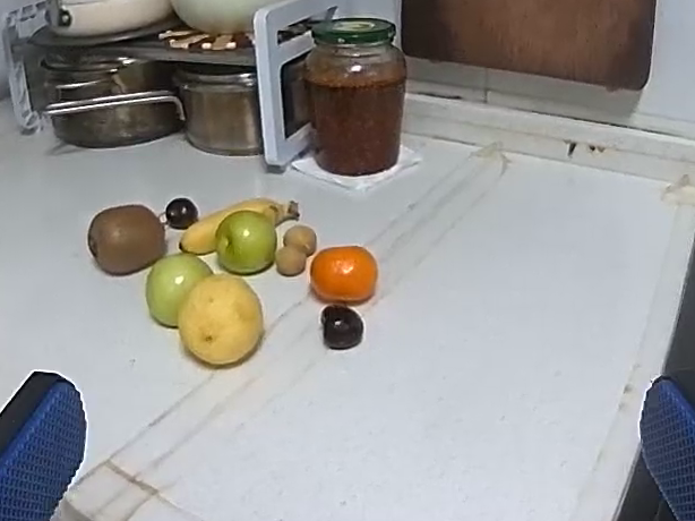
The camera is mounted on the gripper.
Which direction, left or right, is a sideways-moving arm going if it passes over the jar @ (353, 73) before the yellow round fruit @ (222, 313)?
Left.

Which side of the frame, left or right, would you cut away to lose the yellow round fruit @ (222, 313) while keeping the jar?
Left.

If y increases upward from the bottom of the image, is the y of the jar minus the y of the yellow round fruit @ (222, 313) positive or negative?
Positive.

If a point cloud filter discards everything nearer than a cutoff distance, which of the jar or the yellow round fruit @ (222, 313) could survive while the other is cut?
The jar.

